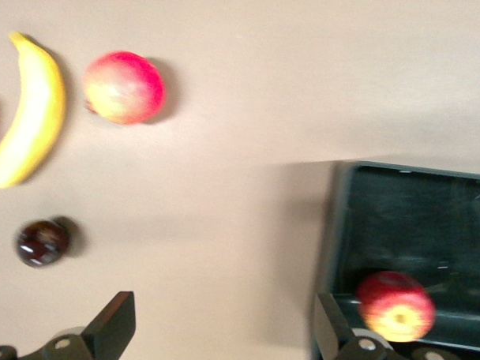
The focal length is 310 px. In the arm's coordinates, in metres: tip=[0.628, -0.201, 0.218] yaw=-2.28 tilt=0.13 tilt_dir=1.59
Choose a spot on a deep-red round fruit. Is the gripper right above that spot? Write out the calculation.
Deep-red round fruit: at (124, 88)
Spot straight below the gripper: (253, 211)
Gap right in the image ≈ -0.120 m
Gap up in the image ≈ 0.141 m
Image right, in the arm's axes = (cos(yaw), sin(yaw)) = (cos(-2.28), sin(-2.28)) = (-0.651, -0.759)
Image up, in the arm's axes = (-sin(yaw), cos(yaw)) = (0.759, -0.651)
Move = gap right × image right + gap up × image up = -0.120 × (-0.651, -0.759) + 0.141 × (0.759, -0.651) = (0.185, -0.001) m
Goal = tip + move = (0.628, -0.201) + (0.185, -0.001) = (0.813, -0.202) m
Distance to move = √(0.185² + (-0.001)²) = 0.185 m
Lined up (within 0.02 m)? 0.185 ≥ 0.02, so no
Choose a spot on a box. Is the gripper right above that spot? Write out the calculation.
Box: at (431, 222)
Spot straight below the gripper: (253, 211)
Gap right in the image ≈ 0.213 m
Gap up in the image ≈ -0.012 m
Image right, in the arm's axes = (cos(yaw), sin(yaw)) = (cos(-2.28), sin(-2.28)) = (-0.651, -0.759)
Image up, in the arm's axes = (-sin(yaw), cos(yaw)) = (0.759, -0.651)
Move = gap right × image right + gap up × image up = 0.213 × (-0.651, -0.759) + (-0.012) × (0.759, -0.651) = (-0.148, -0.154) m
Goal = tip + move = (0.628, -0.201) + (-0.148, -0.154) = (0.480, -0.355) m
Distance to move = √((-0.148)² + (-0.154)²) = 0.214 m
Lined up (within 0.02 m)? 0.214 ≥ 0.02, so no
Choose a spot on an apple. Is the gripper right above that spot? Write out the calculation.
Apple: at (395, 306)
Spot straight below the gripper: (253, 211)
Gap right in the image ≈ 0.155 m
Gap up in the image ≈ -0.088 m
Image right, in the arm's axes = (cos(yaw), sin(yaw)) = (cos(-2.28), sin(-2.28)) = (-0.651, -0.759)
Image up, in the arm's axes = (-sin(yaw), cos(yaw)) = (0.759, -0.651)
Move = gap right × image right + gap up × image up = 0.155 × (-0.651, -0.759) + (-0.088) × (0.759, -0.651) = (-0.168, -0.060) m
Goal = tip + move = (0.628, -0.201) + (-0.168, -0.060) = (0.460, -0.261) m
Distance to move = √((-0.168)² + (-0.060)²) = 0.178 m
Lined up (within 0.02 m)? 0.178 ≥ 0.02, so no
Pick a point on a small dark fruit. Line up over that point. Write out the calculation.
Small dark fruit: at (43, 242)
Spot straight below the gripper: (253, 211)
Gap right in the image ≈ -0.253 m
Gap up in the image ≈ -0.030 m
Image right, in the arm's axes = (cos(yaw), sin(yaw)) = (cos(-2.28), sin(-2.28)) = (-0.651, -0.759)
Image up, in the arm's axes = (-sin(yaw), cos(yaw)) = (0.759, -0.651)
Move = gap right × image right + gap up × image up = -0.253 × (-0.651, -0.759) + (-0.030) × (0.759, -0.651) = (0.142, 0.212) m
Goal = tip + move = (0.628, -0.201) + (0.142, 0.212) = (0.770, 0.011) m
Distance to move = √(0.142² + 0.212²) = 0.255 m
Lined up before the move (within 0.02 m)? 0.255 ≥ 0.02, so no
